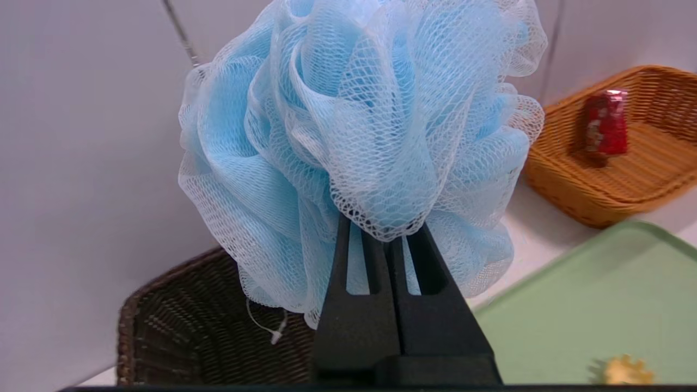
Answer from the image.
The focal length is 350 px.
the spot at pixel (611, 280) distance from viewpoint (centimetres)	39
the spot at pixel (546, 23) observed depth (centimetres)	43
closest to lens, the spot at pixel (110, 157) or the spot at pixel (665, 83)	spot at pixel (110, 157)
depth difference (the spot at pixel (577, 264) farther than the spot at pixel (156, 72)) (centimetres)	13
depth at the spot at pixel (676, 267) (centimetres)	38
